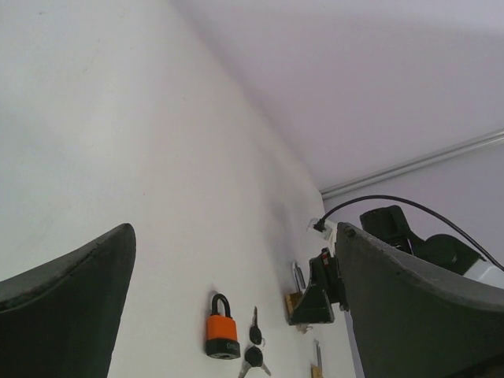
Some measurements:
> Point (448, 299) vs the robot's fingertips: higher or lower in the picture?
Point (448, 299) is lower in the picture.
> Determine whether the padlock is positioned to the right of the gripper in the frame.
no
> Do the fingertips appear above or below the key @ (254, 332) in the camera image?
In the camera image, the fingertips are above the key @ (254, 332).
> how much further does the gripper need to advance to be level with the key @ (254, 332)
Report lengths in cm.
Around 6.2 cm forward.
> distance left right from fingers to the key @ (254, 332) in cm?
That's 2.4 cm right.
